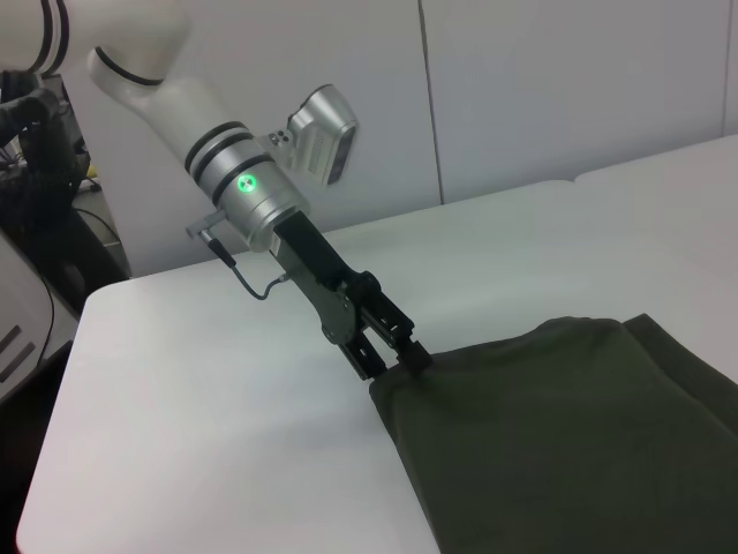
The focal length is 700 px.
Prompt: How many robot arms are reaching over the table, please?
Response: One robot arm is reaching over the table.

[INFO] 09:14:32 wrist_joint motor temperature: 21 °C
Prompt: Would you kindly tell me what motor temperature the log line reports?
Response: The log line reports a motor temperature of 21 °C.

Prompt: Which of the spot at pixel (59, 304) and the shirt at (577, 439) is at the greater distance from the camera?
Response: spot at pixel (59, 304)

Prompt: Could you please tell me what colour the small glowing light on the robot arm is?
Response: The small glowing light is green.

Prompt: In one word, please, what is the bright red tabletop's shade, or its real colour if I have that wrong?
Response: White

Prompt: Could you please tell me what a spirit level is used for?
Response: A spirit level is used to check whether a surface is perfectly horizontal or vertical.

